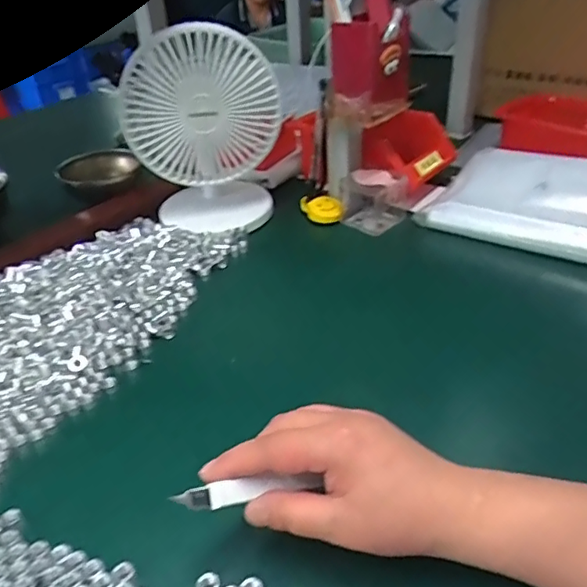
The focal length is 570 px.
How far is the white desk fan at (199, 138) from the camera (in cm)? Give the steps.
Edge pixels: (199, 21), (199, 231)
Physical size ~ 23.5 cm
Size in the image = 231 - 21 = 210 px
Depth = focal length * physical size / size in the image = 570 * 23.5 / 210 = 63.8 cm
